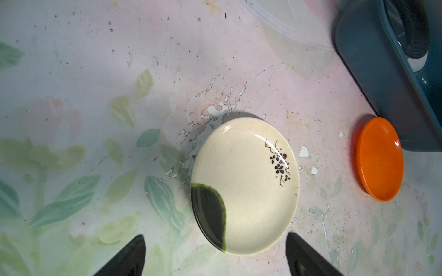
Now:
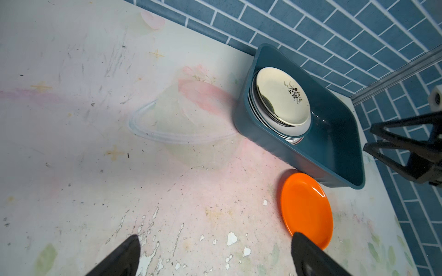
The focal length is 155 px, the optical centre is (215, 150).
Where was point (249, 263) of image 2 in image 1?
[313, 182]
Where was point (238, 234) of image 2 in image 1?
[310, 151]
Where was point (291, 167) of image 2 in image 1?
[372, 112]
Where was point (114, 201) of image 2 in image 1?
[207, 58]
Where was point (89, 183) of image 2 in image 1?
[186, 26]
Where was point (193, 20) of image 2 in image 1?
out of view
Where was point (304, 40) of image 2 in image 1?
out of view
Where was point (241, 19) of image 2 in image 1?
out of view
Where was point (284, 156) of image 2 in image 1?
[379, 93]
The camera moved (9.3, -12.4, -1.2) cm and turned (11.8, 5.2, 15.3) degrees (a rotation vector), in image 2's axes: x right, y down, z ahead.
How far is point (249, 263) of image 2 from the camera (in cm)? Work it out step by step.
Match in image 1: (313, 182)
Lens distortion: small, but non-square pixels can throw off triangulation
Depth ≈ 26.8 cm
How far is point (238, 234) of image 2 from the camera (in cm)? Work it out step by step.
Match in image 1: (310, 151)
Lens distortion: small, but non-square pixels can throw off triangulation
Depth ≈ 27.6 cm
